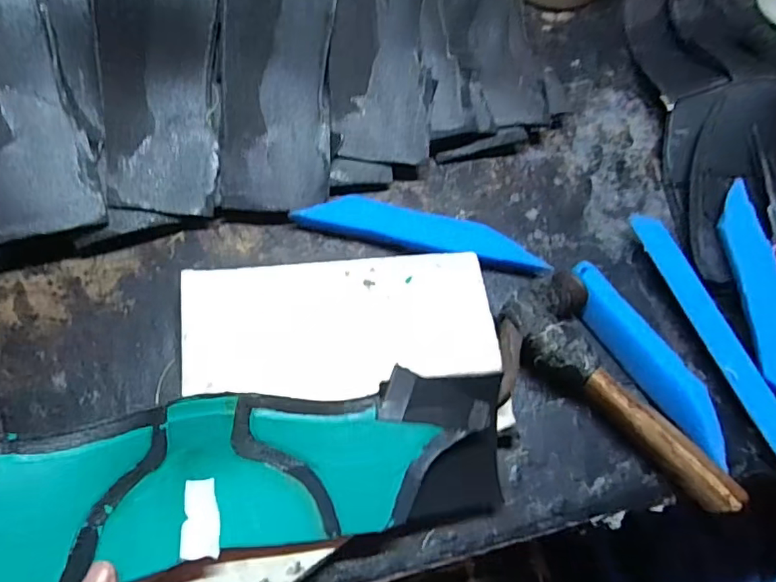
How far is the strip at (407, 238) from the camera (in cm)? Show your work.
Endpoints: (292, 211), (552, 269)
Actual span ~ 21.3 cm
Apparent span = sqrt((552 - 292)**2 + (269 - 211)**2) = 266 px
Focal length ~ 520 px
Distance = focal length * actual span / apparent span = 520 * 21.3 / 266 = 41.6 cm
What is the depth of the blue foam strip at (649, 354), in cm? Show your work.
Endpoints: (573, 274), (725, 444)
Actual span ~ 16.4 cm
Apparent span = sqrt((725 - 573)**2 + (444 - 274)**2) = 228 px
Distance = focal length * actual span / apparent span = 520 * 16.4 / 228 = 37.4 cm
